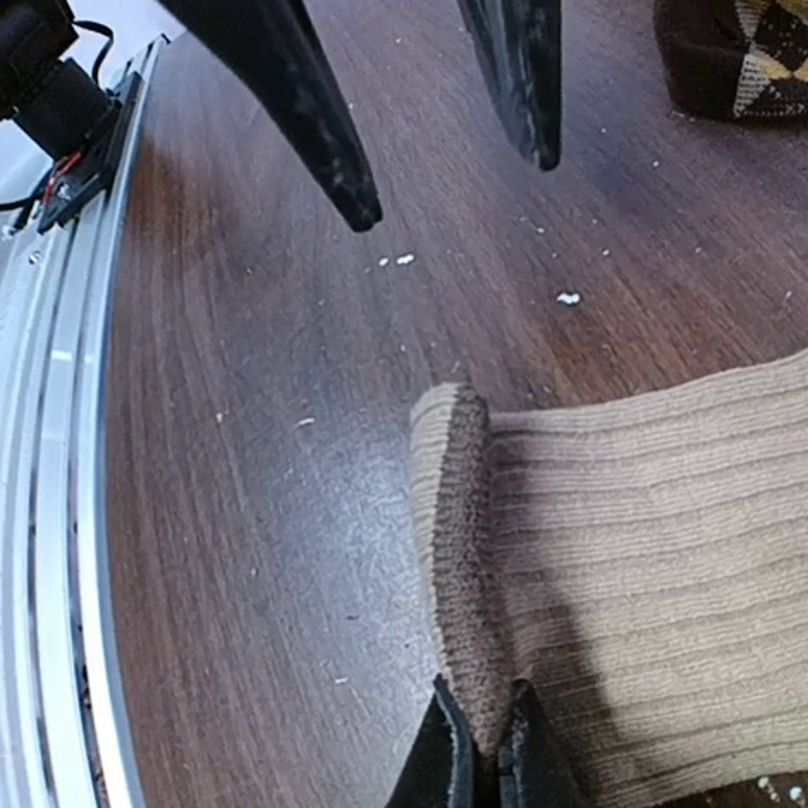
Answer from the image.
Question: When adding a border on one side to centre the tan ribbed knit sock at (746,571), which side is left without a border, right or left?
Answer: Left

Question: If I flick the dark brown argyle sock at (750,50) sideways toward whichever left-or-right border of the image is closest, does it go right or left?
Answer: Right

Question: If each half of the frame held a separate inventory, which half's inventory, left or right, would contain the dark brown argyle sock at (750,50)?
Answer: Right

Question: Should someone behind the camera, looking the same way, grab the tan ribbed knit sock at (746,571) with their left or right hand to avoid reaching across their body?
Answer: Right

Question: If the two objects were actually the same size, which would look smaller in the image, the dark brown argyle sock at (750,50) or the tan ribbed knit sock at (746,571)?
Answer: The dark brown argyle sock

